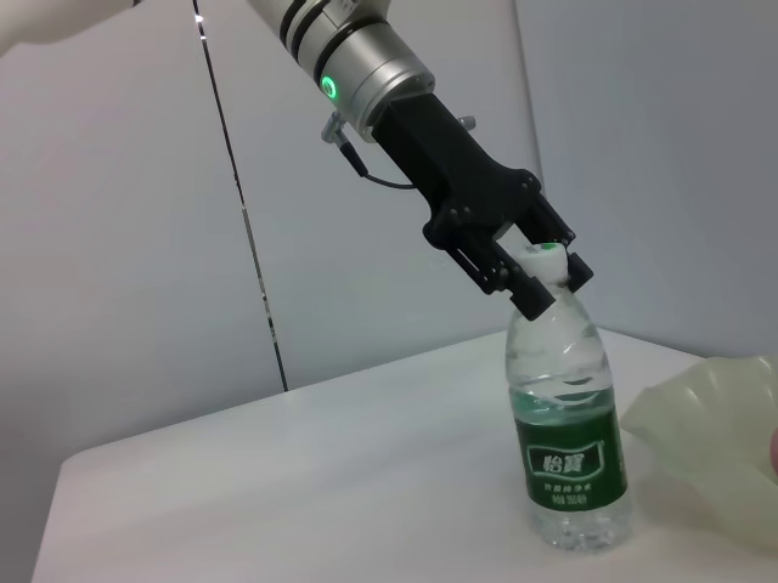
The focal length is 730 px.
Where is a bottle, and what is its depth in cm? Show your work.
Location: (567, 413)
Opposite edges: (539, 244), (585, 550)
Size in the image = √((585 - 539)² + (550 - 244)²) = 309 px
True size ≈ 18.2 cm
Distance = focal length × true size / size in the image = 730 × 18.2 / 309 = 43.0 cm
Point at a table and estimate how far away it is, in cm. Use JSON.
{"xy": [304, 485], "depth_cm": 59.3}
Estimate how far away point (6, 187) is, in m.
0.736
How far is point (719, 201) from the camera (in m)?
0.644
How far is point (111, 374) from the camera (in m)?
0.796
